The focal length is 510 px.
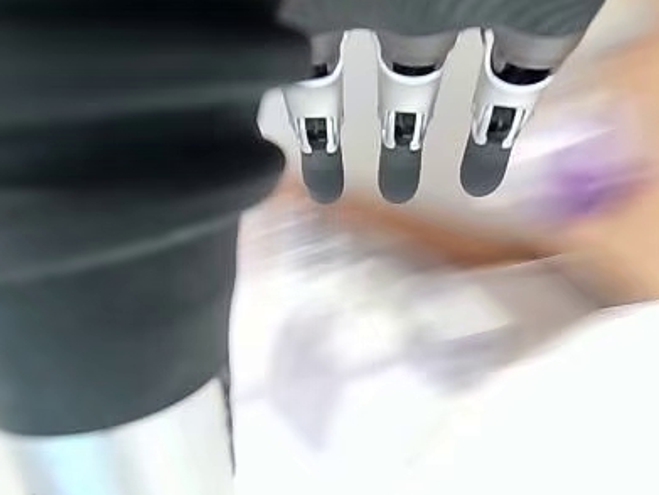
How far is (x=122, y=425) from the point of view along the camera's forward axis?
0.213ft

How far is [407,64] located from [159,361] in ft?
0.361

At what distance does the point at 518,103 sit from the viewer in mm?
139

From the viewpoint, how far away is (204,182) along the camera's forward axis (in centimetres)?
5.8

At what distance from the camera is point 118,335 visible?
6.1cm

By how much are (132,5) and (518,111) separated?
11.6 centimetres

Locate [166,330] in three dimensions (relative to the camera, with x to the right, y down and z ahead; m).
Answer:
(-0.020, 0.010, 0.063)

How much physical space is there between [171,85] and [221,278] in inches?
0.93

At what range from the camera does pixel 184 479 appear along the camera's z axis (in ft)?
0.248

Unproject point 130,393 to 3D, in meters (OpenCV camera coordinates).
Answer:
(-0.025, 0.019, 0.064)

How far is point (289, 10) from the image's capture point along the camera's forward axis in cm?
7.2

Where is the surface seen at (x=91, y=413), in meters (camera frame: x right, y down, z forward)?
(-0.030, 0.021, 0.064)

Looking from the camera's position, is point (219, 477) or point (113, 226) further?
point (219, 477)

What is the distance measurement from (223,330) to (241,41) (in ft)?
0.123

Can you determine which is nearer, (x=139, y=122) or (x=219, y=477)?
(x=139, y=122)

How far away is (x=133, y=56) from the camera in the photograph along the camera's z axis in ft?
0.166

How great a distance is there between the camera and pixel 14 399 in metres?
0.063

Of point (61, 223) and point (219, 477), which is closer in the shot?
point (61, 223)

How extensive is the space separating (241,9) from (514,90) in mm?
99

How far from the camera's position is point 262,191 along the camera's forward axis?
2.49 inches
